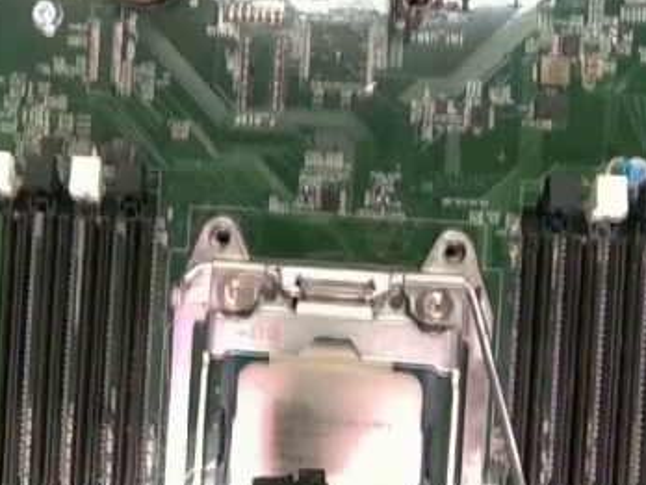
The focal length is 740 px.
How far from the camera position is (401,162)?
0.18 meters

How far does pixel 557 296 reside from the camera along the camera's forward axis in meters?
0.18

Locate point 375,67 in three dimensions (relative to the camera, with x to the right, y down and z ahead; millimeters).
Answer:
(13, -42, 178)

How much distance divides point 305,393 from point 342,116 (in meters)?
0.07

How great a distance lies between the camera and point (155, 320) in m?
0.18

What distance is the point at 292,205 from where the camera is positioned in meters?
0.18

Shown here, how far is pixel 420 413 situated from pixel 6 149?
0.12m

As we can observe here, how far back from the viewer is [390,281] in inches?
6.86

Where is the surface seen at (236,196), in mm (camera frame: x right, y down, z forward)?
(-21, -11, 178)

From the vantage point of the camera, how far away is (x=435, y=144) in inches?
7.05

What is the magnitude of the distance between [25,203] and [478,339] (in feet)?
0.36

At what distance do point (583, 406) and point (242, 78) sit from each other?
111 millimetres

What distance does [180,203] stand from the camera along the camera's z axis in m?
0.18

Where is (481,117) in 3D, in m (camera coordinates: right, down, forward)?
(0.038, -0.030, 0.179)

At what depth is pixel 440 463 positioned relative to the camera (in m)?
0.18

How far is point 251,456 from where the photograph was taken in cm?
17.2

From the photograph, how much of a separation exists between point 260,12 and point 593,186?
0.09 metres

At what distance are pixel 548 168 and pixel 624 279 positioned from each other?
0.03 m
